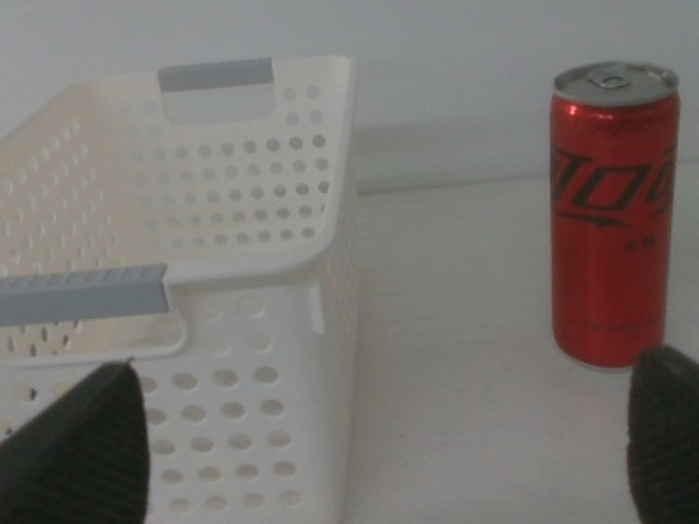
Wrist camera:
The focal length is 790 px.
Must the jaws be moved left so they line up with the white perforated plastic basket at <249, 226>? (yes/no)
Yes
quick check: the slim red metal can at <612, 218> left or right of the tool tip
Right
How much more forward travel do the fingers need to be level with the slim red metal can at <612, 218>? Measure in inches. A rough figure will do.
Around 9 inches
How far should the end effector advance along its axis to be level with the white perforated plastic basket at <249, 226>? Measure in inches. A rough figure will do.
Around 16 inches
